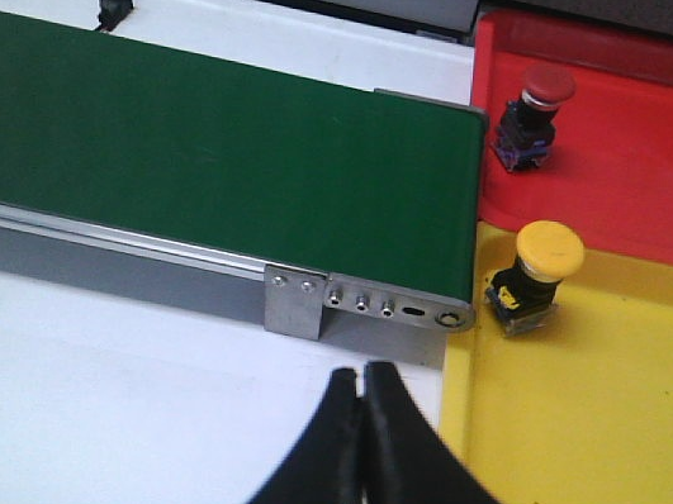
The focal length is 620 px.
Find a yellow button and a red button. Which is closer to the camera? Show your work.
Yellow button: at (548, 246), depth ≈ 34.5 cm
Red button: at (548, 81), depth ≈ 43.0 cm
Comparison: 34.5 < 43.0
Answer: yellow button
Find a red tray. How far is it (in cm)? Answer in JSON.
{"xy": [655, 172], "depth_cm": 49.8}
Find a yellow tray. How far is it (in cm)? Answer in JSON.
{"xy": [612, 423], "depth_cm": 36.7}
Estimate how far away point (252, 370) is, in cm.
36.4
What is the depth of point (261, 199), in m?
0.35
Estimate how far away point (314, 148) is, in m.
0.38
